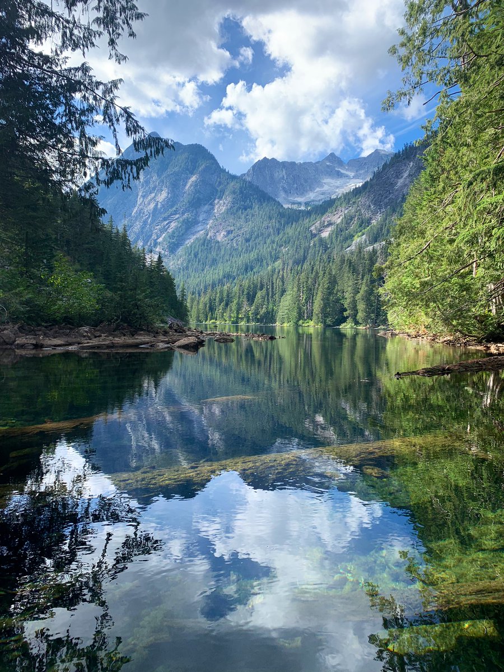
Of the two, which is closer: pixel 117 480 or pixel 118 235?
pixel 117 480

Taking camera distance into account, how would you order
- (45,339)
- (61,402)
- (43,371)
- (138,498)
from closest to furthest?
(138,498), (61,402), (43,371), (45,339)

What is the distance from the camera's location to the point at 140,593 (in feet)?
11.4

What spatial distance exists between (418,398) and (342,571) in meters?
10.2

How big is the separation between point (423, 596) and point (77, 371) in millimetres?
19050

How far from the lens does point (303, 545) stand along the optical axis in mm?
4465

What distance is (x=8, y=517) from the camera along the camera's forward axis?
4750 mm

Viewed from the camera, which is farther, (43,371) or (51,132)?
(43,371)

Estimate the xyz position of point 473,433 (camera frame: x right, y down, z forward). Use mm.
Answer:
(5283, 2331, 8453)

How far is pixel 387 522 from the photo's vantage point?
4953 mm

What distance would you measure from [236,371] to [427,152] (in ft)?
49.0

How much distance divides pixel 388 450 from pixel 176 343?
31455 mm

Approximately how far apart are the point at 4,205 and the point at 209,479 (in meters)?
8.43

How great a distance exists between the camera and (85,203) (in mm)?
9383

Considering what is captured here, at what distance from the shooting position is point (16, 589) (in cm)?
337

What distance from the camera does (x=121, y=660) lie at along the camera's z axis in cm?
275

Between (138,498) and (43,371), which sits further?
(43,371)

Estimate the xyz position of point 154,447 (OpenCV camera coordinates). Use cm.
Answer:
(-228, 259, 826)

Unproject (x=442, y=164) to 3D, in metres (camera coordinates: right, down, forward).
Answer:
(9.91, -8.89, 18.42)

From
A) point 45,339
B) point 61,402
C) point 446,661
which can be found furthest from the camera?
point 45,339

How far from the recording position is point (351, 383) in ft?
55.5

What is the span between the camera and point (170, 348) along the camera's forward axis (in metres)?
34.9

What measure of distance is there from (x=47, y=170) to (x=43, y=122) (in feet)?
3.46
